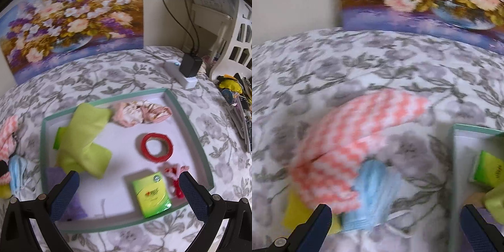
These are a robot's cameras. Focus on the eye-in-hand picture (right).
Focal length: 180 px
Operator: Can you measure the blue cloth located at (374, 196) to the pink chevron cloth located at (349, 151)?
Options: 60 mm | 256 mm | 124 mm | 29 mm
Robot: 60 mm
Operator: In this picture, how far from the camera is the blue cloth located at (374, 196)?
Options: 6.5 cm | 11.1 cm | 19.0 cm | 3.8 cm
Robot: 19.0 cm
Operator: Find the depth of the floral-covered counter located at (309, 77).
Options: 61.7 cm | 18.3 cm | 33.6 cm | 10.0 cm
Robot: 33.6 cm
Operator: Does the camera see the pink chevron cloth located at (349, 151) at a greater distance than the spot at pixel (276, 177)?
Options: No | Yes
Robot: No
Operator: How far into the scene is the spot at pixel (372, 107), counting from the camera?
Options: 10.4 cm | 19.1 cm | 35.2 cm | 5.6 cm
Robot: 19.1 cm
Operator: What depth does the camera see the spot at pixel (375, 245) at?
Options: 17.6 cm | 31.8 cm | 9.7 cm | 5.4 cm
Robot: 17.6 cm
